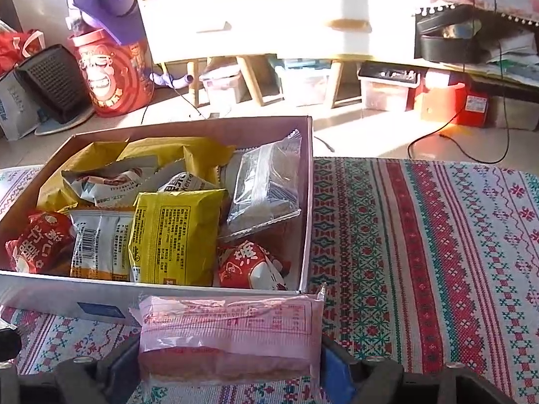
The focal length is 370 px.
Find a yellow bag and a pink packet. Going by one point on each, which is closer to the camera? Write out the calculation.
Yellow bag: pixel (175, 227), depth ≈ 20.8 cm
Pink packet: pixel (241, 339), depth ≈ 12.0 cm
Comparison: 12.0 < 20.8
Closer: pink packet
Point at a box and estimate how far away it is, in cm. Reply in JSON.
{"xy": [106, 301], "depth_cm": 21.3}
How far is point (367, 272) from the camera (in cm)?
23.5
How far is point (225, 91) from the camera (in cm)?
111.8
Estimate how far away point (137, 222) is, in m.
0.22
